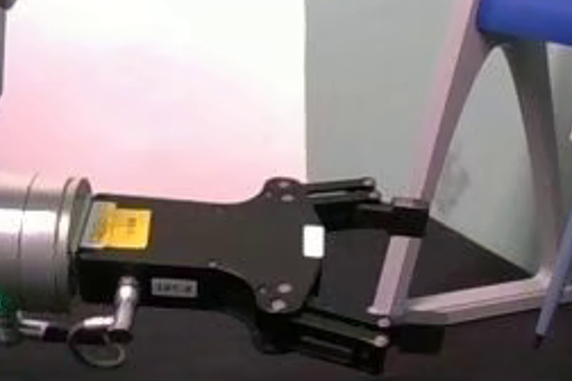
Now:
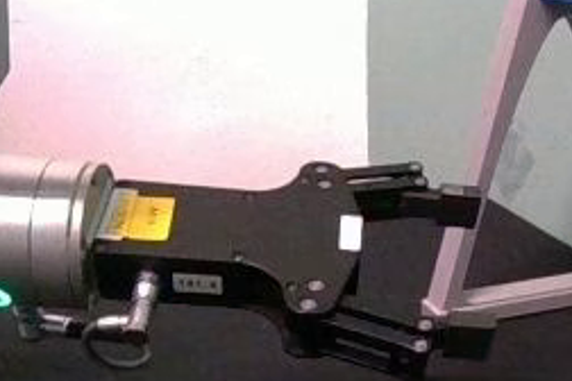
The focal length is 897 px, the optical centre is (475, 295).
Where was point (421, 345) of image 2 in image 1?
[380, 340]
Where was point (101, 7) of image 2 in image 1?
[41, 29]
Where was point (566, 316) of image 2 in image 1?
[504, 322]
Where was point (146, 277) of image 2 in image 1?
[127, 282]
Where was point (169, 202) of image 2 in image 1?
[145, 214]
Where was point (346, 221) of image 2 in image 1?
[309, 230]
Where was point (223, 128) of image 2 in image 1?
[163, 148]
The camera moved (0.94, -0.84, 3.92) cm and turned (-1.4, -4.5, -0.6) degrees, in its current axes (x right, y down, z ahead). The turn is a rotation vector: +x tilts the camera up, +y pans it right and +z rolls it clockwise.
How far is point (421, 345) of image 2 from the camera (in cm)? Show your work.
Match in image 1: (380, 340)
Lens distortion: small
With the camera's turn undone = (380, 340) rotated by (1.4, 4.5, 0.6) degrees = (451, 317)
Disparity in x = 451 - 421 = 30 px
Pixels from centre = 451 - 475 = -24 px
Depth = (focal length × move right - pixels from centre × move ahead) / disparity = (897 × 0.94 - (-24) × 3.92) / 30 = (843.18 - (-94.08)) / 30 = 937.26 / 30 = 31.2 cm
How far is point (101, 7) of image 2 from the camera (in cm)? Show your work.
Match in image 1: (41, 29)
Lens distortion: small
With the camera's turn undone = (41, 29) rotated by (1.4, 4.5, 0.6) degrees = (125, 10)
Disparity in x = 125 - 101 = 24 px
Pixels from centre = 125 - 475 = -350 px
Depth = (focal length × move right - pixels from centre × move ahead) / disparity = (897 × 0.94 - (-350) × 3.92) / 24 = (843.18 - (-1372)) / 24 = 2215.18 / 24 = 92.3 cm
